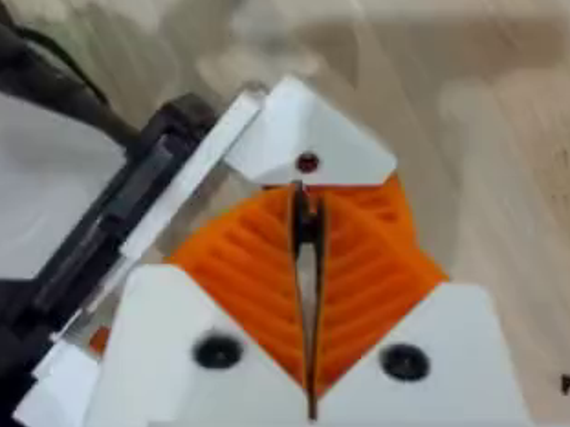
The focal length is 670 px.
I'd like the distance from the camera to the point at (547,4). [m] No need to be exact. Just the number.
0.39
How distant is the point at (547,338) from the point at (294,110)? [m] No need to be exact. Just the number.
0.30
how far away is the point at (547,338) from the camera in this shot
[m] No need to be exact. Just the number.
0.45
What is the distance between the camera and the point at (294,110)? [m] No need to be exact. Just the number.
0.24
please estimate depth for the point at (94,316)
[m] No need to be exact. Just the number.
0.27
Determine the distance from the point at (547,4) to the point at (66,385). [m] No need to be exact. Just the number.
0.33
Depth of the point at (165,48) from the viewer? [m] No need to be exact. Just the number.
0.42
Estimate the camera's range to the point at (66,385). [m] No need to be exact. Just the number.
0.28
